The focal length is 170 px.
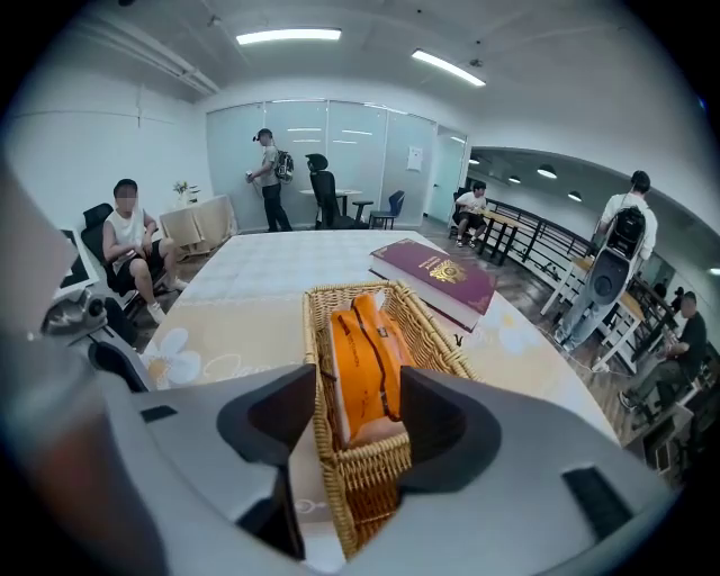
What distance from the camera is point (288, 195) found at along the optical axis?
2.781 meters

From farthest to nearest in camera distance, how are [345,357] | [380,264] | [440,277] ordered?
1. [380,264]
2. [440,277]
3. [345,357]

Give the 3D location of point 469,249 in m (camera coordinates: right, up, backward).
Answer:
(2.086, 0.695, -2.838)

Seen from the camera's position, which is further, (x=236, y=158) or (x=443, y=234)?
(x=443, y=234)

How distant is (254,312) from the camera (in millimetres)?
285

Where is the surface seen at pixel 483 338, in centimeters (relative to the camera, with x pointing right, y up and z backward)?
(23.3, -9.7, -27.1)

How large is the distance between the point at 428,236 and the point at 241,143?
384.1 centimetres

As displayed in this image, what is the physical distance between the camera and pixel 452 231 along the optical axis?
3.367 meters

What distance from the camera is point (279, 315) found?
11.23 inches

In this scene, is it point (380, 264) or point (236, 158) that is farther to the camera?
point (236, 158)

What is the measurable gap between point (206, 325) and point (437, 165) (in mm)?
4889

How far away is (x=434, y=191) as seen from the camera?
381.4cm

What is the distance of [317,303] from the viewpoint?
21.6 cm

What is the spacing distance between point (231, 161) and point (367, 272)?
11.753ft

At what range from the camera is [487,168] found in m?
3.304

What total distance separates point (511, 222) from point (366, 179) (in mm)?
2636

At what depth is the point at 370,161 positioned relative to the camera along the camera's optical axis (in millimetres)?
2781
